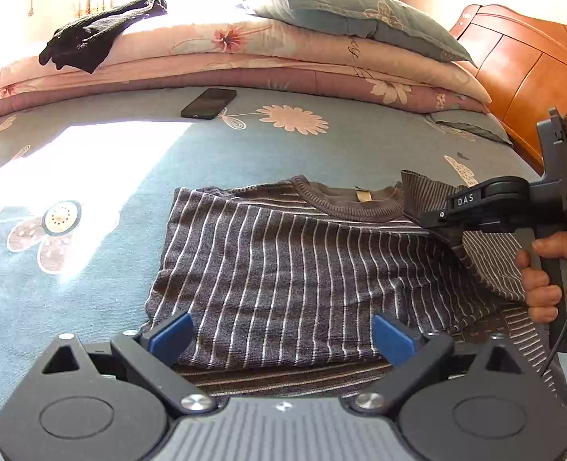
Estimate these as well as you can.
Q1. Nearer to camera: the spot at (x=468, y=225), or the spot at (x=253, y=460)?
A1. the spot at (x=253, y=460)

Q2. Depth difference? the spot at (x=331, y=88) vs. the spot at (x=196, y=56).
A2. 12.2cm

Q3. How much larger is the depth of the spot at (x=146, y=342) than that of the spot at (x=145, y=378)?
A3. 2.8cm

